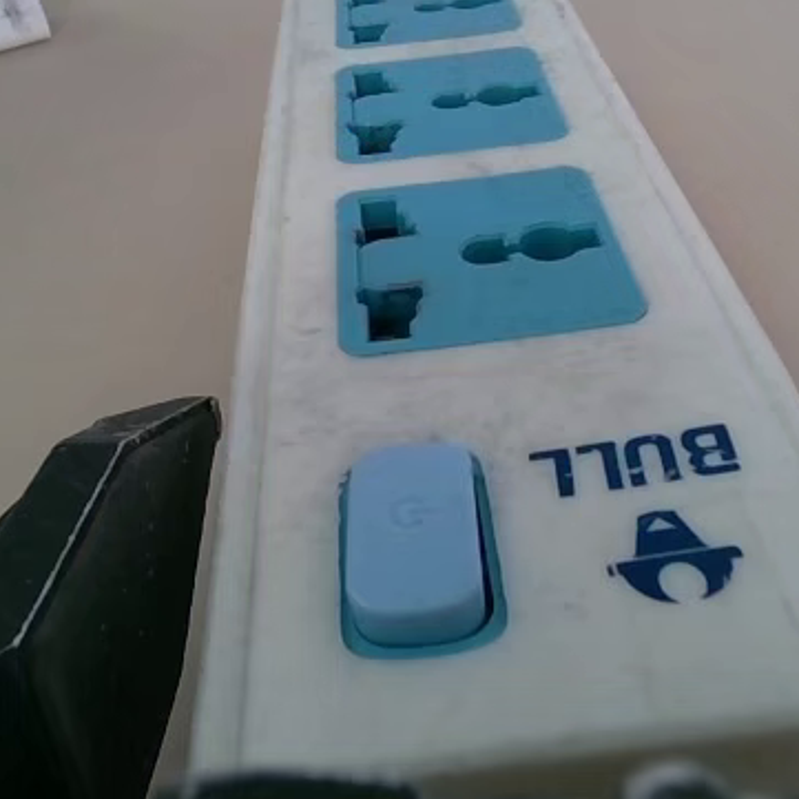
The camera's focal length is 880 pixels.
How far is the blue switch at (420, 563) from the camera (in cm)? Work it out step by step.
True size ~ 1.7 cm
Endpoints: (417, 446), (423, 653)
Size in pixels = sqrt((423 - 417)**2 + (653 - 446)**2) = 207 px
Distance from the camera = focal length * true size / size in pixels = 880 * 1.7 / 207 = 7.2 cm
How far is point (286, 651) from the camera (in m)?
0.067
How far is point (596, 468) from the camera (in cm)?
7.6
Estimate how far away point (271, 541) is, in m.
0.074
